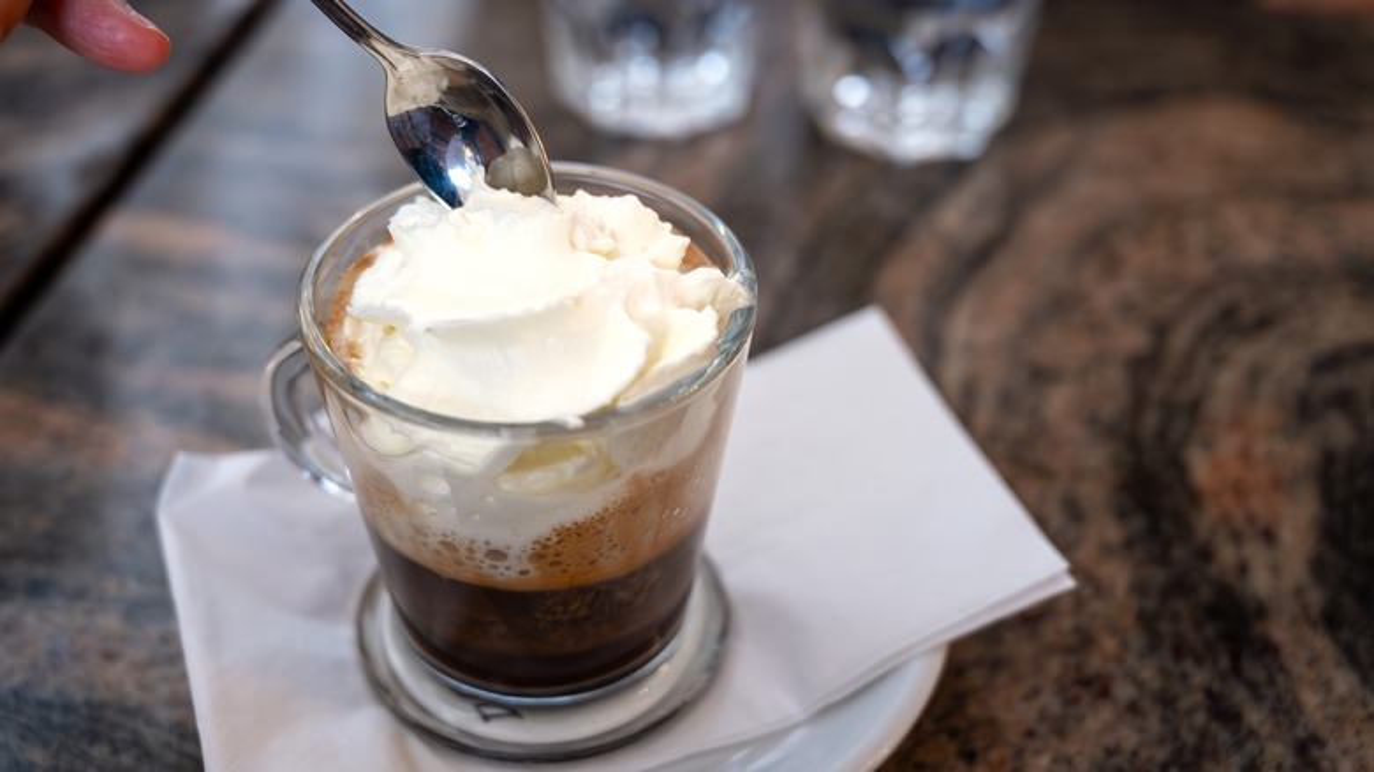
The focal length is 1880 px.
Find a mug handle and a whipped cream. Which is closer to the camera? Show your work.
Mug handle: pixel (302, 420), depth: about 34.4 cm
Whipped cream: pixel (532, 309), depth: about 28.3 cm
Compare the depths: 28.3 < 34.4
Answer: whipped cream
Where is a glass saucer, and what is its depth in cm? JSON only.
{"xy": [543, 714], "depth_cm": 32.8}
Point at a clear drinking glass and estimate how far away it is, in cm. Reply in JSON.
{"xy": [525, 524], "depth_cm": 29.3}
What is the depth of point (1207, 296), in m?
0.454
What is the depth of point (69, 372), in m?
0.406
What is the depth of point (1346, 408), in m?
0.415
